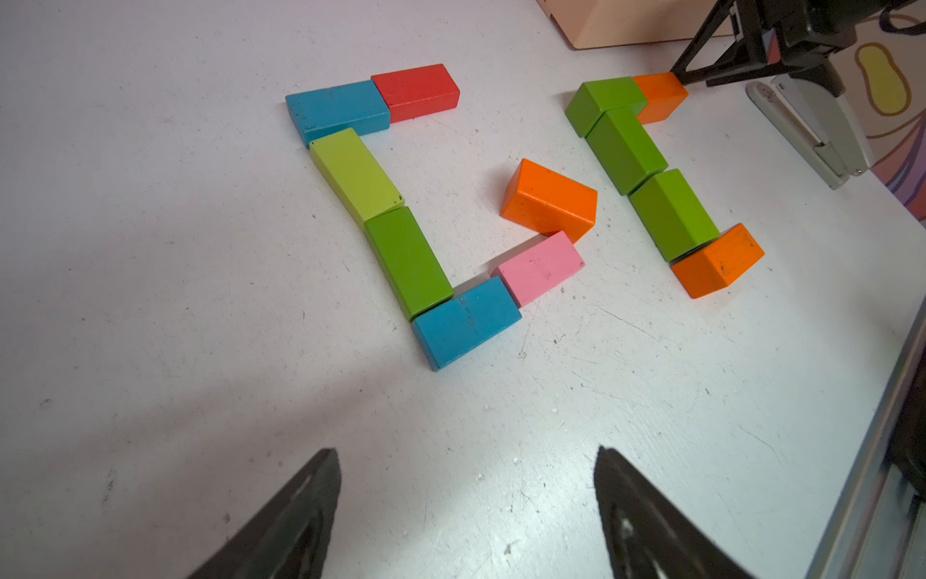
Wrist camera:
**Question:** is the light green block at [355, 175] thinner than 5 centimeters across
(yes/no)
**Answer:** Yes

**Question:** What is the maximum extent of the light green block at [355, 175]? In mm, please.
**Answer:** 60 millimeters

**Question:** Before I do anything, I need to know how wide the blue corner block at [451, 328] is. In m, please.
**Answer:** 0.028 meters

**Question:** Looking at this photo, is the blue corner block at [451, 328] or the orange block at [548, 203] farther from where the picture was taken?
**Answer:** The orange block

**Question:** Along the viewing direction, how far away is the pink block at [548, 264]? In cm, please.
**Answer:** 21.4 centimeters

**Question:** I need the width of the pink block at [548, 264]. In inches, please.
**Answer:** 1.1 inches

